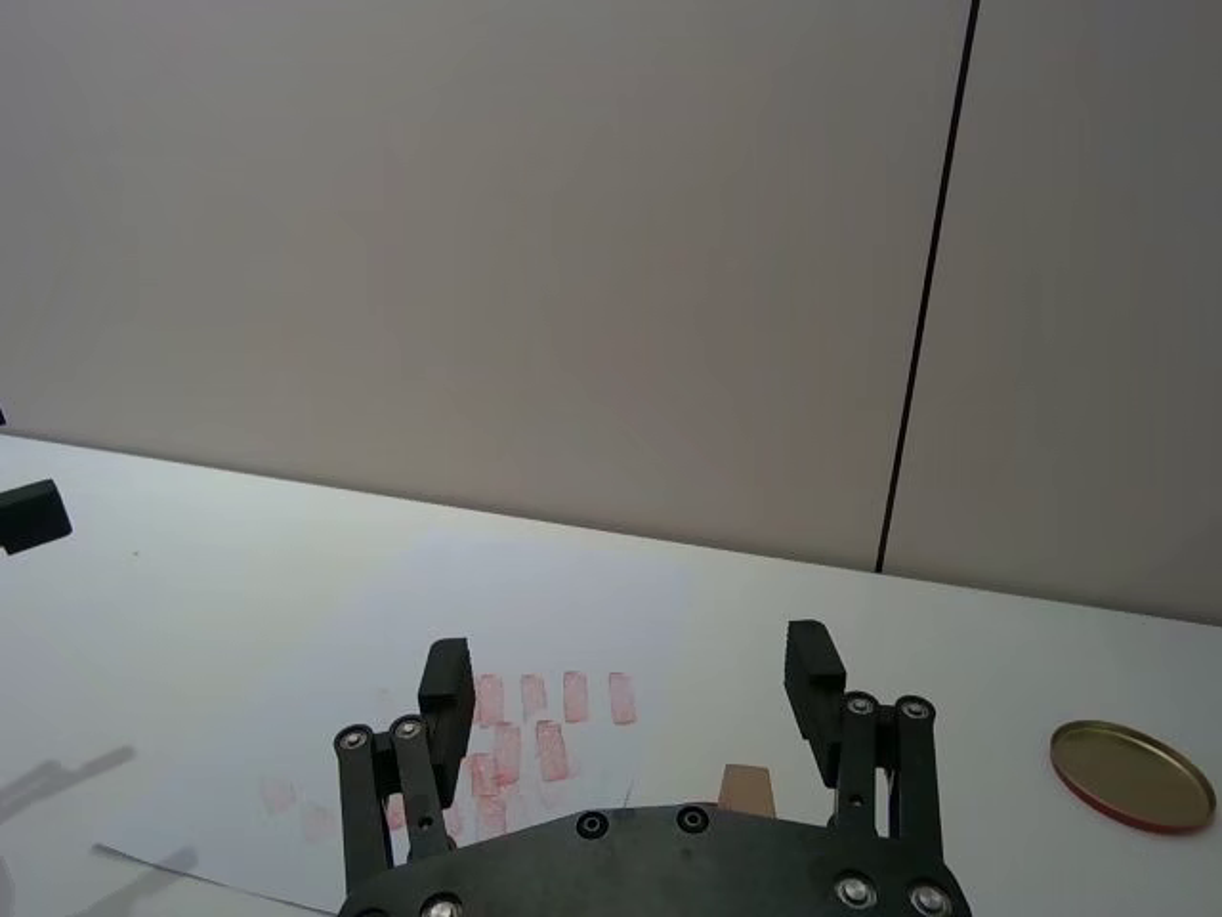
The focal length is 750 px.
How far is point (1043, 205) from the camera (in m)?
0.404
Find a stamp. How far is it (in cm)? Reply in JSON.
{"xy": [745, 784], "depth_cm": 30.3}
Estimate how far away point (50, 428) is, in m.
0.701
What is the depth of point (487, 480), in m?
0.582
